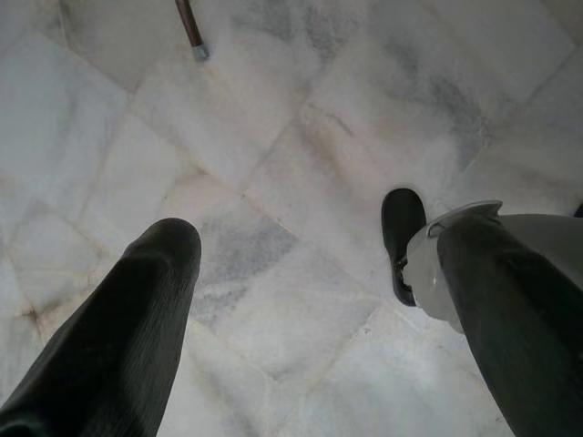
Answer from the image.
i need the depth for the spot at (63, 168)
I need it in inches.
I'd say 27.3 inches.
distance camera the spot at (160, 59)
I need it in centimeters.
64.1 centimeters or so.
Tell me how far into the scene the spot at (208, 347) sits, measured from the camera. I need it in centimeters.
The spot at (208, 347) sits about 67.0 centimeters away.
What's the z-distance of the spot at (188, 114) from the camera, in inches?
25.3 inches or so.
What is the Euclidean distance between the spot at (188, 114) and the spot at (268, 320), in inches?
My estimate is 15.1 inches.
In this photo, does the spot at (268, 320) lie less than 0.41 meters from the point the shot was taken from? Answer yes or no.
no
